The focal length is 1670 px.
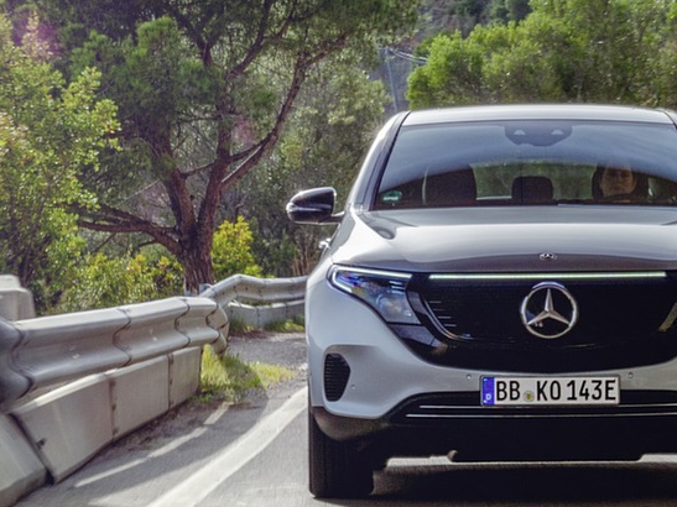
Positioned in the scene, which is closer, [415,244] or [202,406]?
[415,244]

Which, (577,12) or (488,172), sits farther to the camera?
(577,12)

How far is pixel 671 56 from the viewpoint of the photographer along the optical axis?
53.4 m

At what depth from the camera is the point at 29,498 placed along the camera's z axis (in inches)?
275

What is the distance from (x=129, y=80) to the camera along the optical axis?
3424 cm

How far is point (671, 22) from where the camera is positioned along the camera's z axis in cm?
5494

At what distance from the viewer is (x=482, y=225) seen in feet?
22.5

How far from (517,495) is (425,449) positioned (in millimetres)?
713

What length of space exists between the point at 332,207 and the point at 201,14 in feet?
94.9

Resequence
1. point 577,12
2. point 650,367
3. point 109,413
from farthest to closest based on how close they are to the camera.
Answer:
point 577,12 > point 109,413 > point 650,367

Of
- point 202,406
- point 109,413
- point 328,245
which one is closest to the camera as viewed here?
point 328,245

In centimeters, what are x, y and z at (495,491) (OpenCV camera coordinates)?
(67, 101, 710)

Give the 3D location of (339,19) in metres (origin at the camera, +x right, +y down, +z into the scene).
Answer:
(0.02, -5.12, 36.32)

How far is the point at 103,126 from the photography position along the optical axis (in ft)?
102

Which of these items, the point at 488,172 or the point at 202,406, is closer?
the point at 488,172

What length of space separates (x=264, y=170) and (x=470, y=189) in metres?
42.8

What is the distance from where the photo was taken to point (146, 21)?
35842 mm

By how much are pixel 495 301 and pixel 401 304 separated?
1.21 feet

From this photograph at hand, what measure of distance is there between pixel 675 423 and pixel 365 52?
32456 mm

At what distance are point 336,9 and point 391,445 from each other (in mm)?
30267

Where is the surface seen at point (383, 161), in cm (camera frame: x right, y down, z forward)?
(21, -44, 790)

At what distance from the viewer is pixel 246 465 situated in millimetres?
8096

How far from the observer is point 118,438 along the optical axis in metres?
9.03
